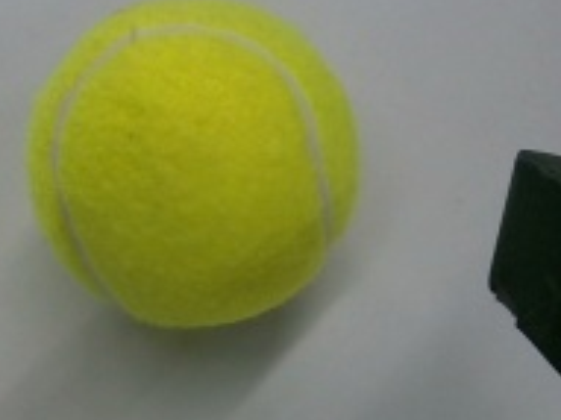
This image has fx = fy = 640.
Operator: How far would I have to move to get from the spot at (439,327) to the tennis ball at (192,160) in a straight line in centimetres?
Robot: 9 centimeters.
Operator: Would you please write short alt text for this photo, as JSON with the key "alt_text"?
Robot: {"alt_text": "A bright yellow-green tennis ball on a plain grey surface, with a dark angular piece at the right edge."}
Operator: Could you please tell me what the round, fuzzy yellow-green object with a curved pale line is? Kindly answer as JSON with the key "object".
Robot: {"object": "tennis ball"}
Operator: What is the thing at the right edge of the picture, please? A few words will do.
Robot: A dark, angular piece, probably a gripper finger
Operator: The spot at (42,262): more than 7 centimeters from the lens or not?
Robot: Yes.
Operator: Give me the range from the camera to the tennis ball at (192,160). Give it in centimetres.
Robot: 10 centimeters.
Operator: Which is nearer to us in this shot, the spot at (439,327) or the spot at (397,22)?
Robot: The spot at (439,327).
